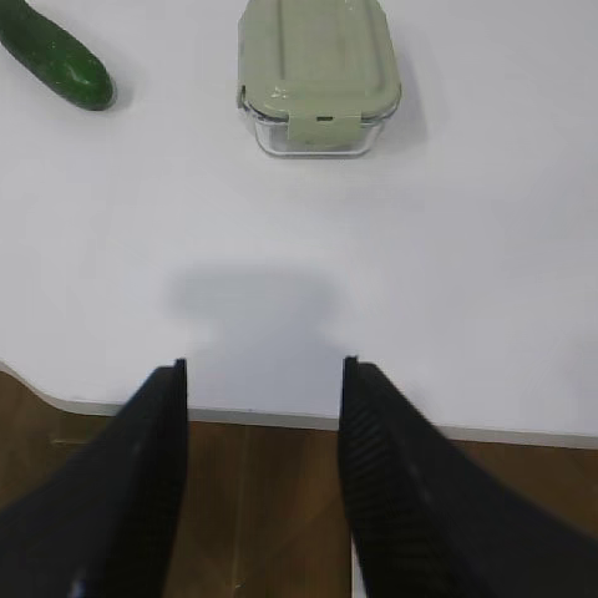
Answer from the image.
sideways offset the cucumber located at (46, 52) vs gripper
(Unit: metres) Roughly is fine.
0.15 m to the left
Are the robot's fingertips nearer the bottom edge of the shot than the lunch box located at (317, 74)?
yes
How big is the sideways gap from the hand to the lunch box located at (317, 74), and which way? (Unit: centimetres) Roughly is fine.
4 cm to the right
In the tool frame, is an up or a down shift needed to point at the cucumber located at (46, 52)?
up
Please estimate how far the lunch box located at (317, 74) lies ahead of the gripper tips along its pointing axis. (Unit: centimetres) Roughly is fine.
about 32 cm
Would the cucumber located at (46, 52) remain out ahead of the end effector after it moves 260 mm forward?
yes
